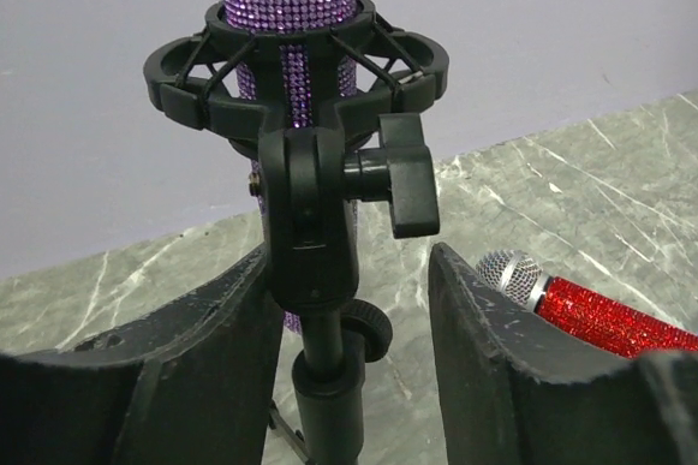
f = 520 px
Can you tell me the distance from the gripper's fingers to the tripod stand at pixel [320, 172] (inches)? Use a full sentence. The separation between the fingertips and the tripod stand at pixel [320, 172] measures 2.1 inches.
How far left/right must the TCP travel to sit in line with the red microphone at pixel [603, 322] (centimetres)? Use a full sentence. Lining my fingers up with the red microphone at pixel [603, 322] takes a sideways move of 13.9 centimetres to the right.
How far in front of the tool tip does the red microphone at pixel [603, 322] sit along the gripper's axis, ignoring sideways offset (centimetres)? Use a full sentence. Along the tool axis, the red microphone at pixel [603, 322] sits beyond the tool tip by 5.4 centimetres.
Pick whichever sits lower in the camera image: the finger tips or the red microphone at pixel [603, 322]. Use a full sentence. In the camera image, the red microphone at pixel [603, 322] appears lower than the finger tips.
